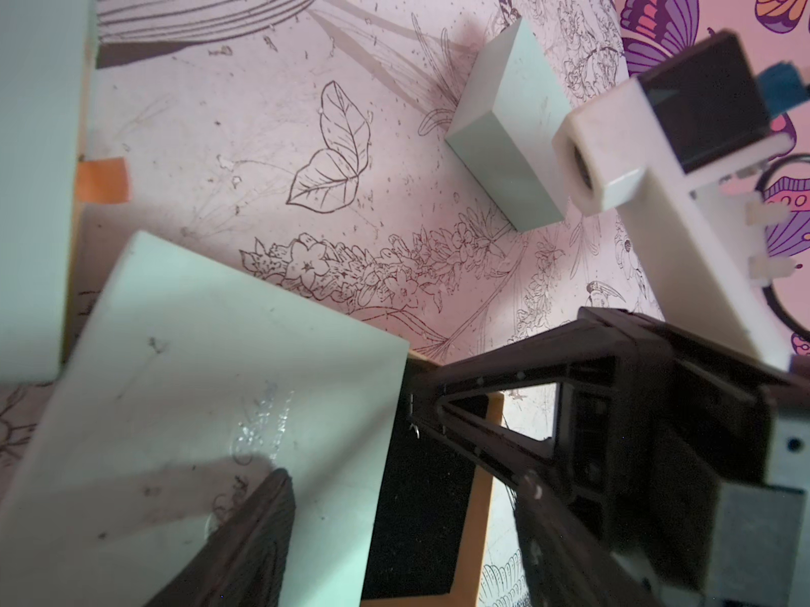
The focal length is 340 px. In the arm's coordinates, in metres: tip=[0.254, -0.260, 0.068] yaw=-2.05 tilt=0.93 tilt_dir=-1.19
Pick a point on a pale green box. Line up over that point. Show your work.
Pale green box: pixel (515, 106)
Going straight down, the gripper lands at: (359, 471)
Offset right in the image ≈ 0.101 m
Offset up in the image ≈ 0.175 m
Image right, in the arm's axes = (cos(yaw), sin(yaw)) = (cos(-2.05), sin(-2.05)) = (-0.461, -0.887)
Image up, in the arm's axes = (-sin(yaw), cos(yaw)) = (0.887, -0.461)
Move = offset right × image right + offset up × image up = 0.101 × (-0.461, -0.887) + 0.175 × (0.887, -0.461) = (0.109, -0.170) m
Target = tip + move = (0.254, -0.260) + (0.109, -0.170) = (0.363, -0.430) m
Length of the move = √(0.109² + (-0.170)²) = 0.202 m
Lined up to begin with (within 0.02 m)? 0.202 ≥ 0.02, so no
